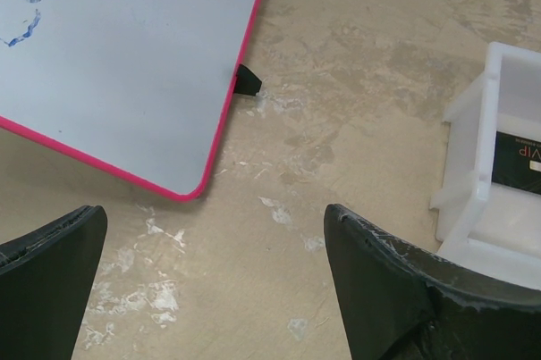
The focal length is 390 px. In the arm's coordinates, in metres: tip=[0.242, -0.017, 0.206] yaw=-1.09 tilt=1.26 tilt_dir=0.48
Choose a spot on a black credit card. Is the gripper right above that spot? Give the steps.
Black credit card: pixel (520, 159)
Spot straight below the gripper: (224, 273)
Offset right in the picture ≈ 0.273 m
Offset up in the picture ≈ 0.097 m
Picture right, in the arm's axes = (cos(yaw), sin(yaw)) = (cos(-1.09), sin(-1.09)) = (0.462, -0.887)
Picture up, in the arm's axes = (-sin(yaw), cos(yaw)) = (0.887, 0.462)
Move = offset right × picture right + offset up × picture up = 0.273 × (0.462, -0.887) + 0.097 × (0.887, 0.462) = (0.212, -0.197) m
Target = tip + move = (0.242, -0.017) + (0.212, -0.197) = (0.454, -0.214) m
Distance to move = √(0.212² + (-0.197)²) = 0.289 m
Lined up (within 0.02 m)? 0.289 ≥ 0.02, so no
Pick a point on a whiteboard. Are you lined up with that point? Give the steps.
Whiteboard: pixel (70, 31)
Spot straight below the gripper: (224, 273)
Offset right in the picture ≈ -0.104 m
Offset up in the picture ≈ 0.142 m
Picture right, in the arm's axes = (cos(yaw), sin(yaw)) = (cos(-1.09), sin(-1.09)) = (0.462, -0.887)
Picture up, in the arm's axes = (-sin(yaw), cos(yaw)) = (0.887, 0.462)
Move = offset right × picture right + offset up × picture up = -0.104 × (0.462, -0.887) + 0.142 × (0.887, 0.462) = (0.078, 0.158) m
Target = tip + move = (0.242, -0.017) + (0.078, 0.158) = (0.320, 0.141) m
Distance to move = √(0.078² + 0.158²) = 0.176 m
Lined up (within 0.02 m)? 0.176 ≥ 0.02, so no
